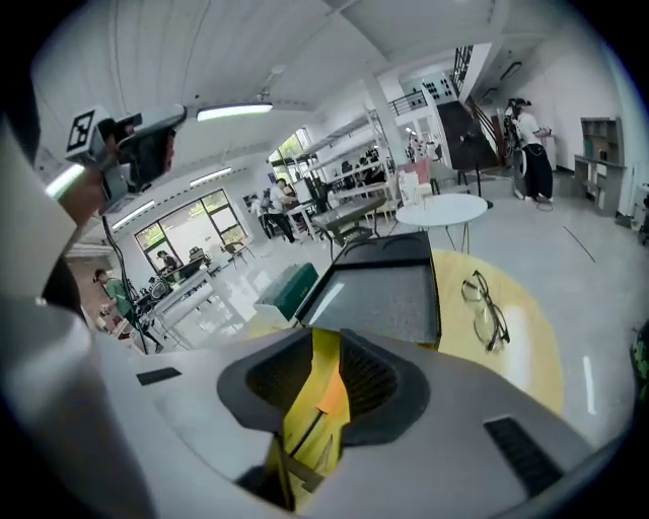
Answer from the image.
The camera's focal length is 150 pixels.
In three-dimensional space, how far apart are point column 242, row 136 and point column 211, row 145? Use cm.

About 78 cm.

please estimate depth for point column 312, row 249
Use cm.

The depth is 295 cm.

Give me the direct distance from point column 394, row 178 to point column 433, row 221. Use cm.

~256 cm

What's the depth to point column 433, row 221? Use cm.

59 cm or so.

